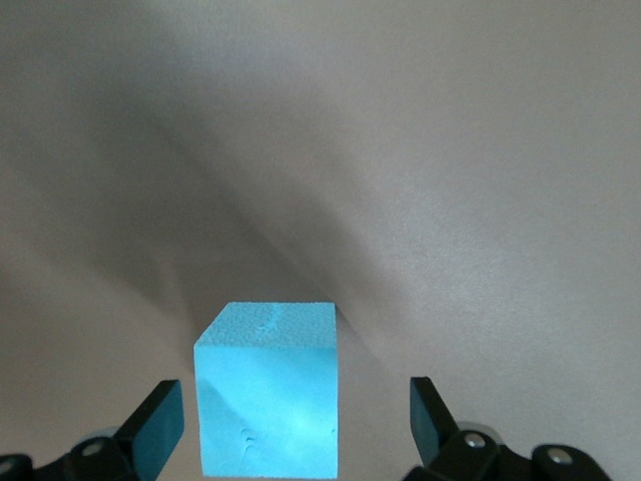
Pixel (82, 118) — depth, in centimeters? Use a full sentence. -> Looking through the camera, pixel (82, 118) is about 20.0 cm away.
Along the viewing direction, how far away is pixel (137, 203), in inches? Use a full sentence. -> Looking through the camera, pixel (137, 203) is about 8.1 in away.
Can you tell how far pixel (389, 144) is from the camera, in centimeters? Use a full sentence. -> From the lens, pixel (389, 144) is about 19.8 cm away.
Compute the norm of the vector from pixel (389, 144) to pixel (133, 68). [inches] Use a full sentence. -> The distance separating pixel (389, 144) and pixel (133, 68) is roughly 5.3 in.
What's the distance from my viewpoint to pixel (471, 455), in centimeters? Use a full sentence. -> In this image, the depth of pixel (471, 455) is roughly 9.8 cm.
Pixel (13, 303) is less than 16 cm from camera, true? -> no
